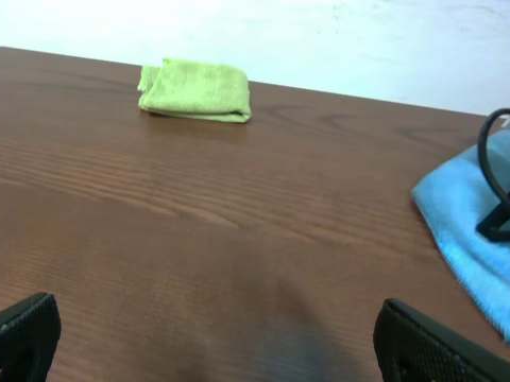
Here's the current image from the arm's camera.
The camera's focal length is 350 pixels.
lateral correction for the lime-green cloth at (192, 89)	left: 1.2 in
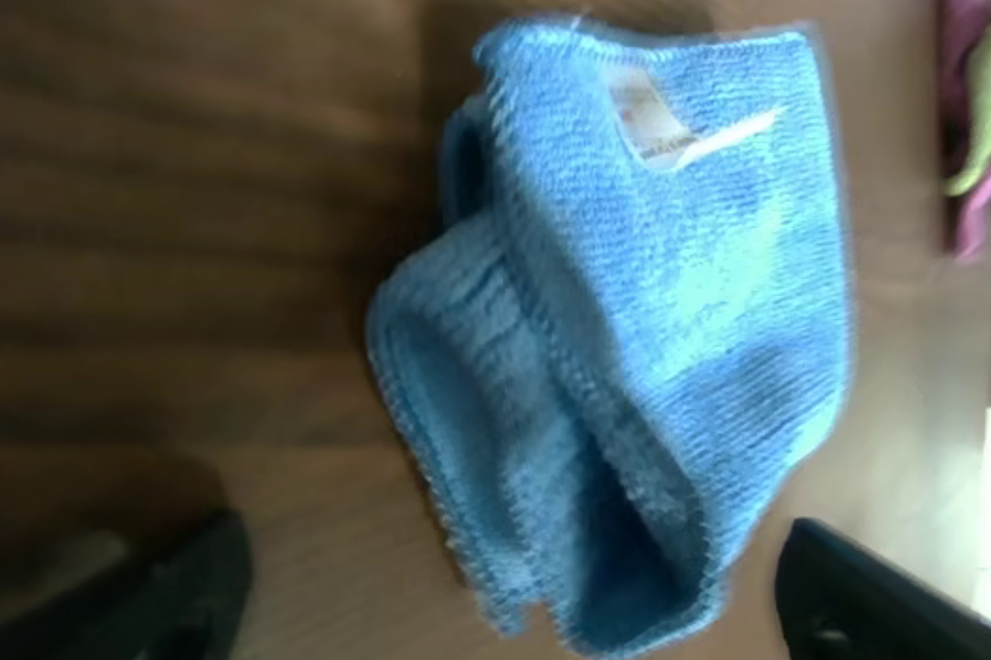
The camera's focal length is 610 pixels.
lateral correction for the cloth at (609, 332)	right: 0.7 in
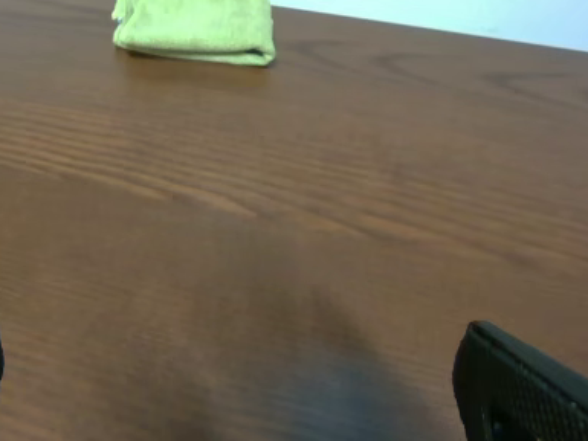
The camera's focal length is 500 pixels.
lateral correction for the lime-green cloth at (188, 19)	left: 1.4 in
